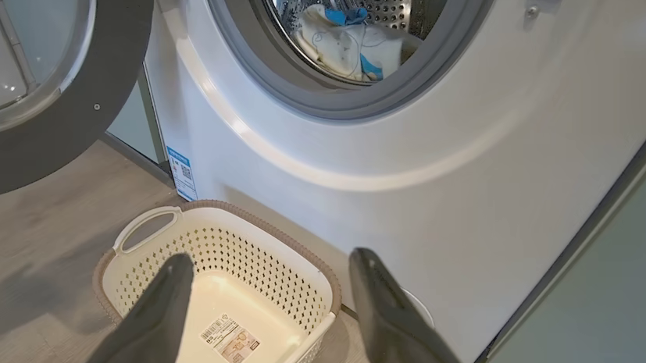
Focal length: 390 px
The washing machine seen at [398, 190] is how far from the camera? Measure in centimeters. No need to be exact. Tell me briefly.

The washing machine seen at [398, 190] sits 40 centimeters from the camera.

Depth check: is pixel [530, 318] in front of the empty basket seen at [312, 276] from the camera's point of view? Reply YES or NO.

YES.

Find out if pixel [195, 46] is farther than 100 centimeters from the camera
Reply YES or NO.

NO.

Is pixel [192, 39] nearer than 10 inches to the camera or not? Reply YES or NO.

NO.

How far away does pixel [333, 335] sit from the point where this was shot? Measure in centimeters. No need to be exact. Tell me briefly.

Relative to the camera, pixel [333, 335] sits at a depth of 56 centimeters.

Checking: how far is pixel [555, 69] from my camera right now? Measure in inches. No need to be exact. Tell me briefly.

Pixel [555, 69] appears at a camera distance of 11 inches.

